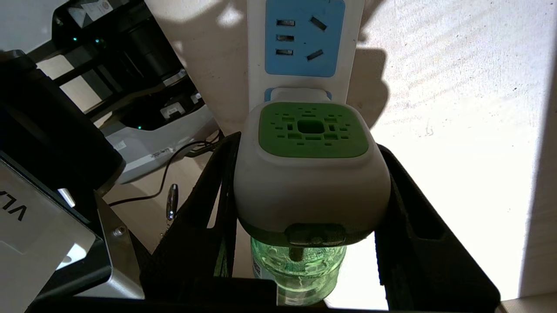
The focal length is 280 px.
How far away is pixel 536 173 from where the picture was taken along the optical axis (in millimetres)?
213

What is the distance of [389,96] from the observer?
0.181 meters

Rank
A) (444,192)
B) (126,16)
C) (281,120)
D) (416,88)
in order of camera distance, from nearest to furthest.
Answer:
(281,120), (416,88), (444,192), (126,16)

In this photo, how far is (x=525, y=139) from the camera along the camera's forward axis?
0.644 ft

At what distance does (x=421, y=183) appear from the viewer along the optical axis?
0.219 metres

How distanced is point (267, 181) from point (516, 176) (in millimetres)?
229

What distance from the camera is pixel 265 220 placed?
8.5 cm

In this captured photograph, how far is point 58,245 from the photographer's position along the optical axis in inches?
9.70

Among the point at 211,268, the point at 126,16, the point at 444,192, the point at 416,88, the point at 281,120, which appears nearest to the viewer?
the point at 211,268

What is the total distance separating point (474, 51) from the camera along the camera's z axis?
0.164 metres

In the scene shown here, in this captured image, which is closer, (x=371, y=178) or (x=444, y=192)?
(x=371, y=178)

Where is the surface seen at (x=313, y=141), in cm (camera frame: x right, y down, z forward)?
(1.1, -0.5, 9.1)

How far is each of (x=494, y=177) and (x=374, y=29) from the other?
0.504 feet

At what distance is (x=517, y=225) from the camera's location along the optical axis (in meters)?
0.244

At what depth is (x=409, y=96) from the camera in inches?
7.11

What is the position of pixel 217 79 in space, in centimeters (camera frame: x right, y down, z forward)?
(-4.0, -5.0, 18.0)

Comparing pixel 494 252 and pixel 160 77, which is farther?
pixel 160 77

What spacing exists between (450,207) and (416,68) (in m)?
0.129

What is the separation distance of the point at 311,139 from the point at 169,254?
0.177 ft

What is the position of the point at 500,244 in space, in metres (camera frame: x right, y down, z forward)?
(0.206, 0.081, 0.258)

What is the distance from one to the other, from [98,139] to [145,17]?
15.30 inches

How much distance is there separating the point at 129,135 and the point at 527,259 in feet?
2.843
